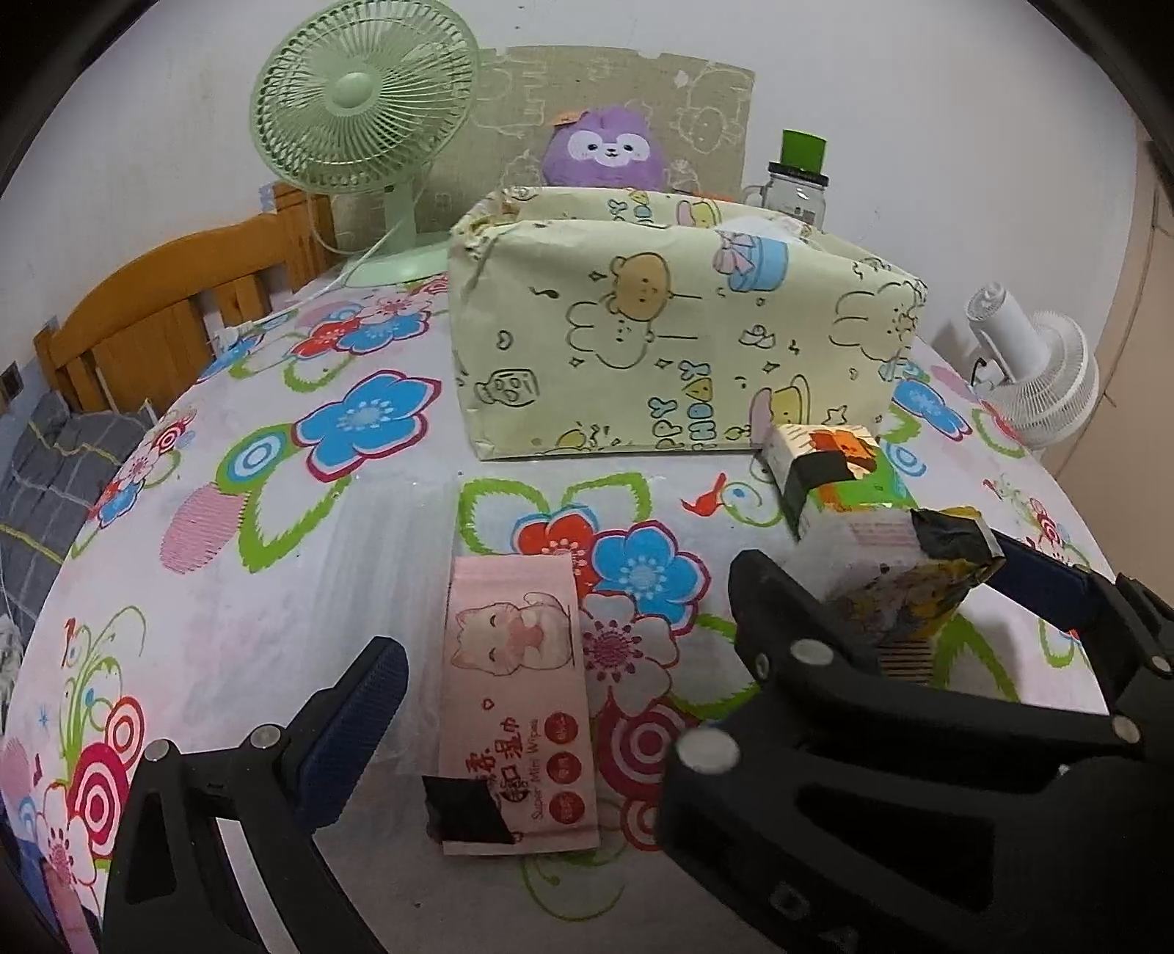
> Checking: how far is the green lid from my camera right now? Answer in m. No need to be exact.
0.34
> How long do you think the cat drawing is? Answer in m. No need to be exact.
0.04
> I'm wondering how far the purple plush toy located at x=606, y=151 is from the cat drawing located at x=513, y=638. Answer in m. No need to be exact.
0.50
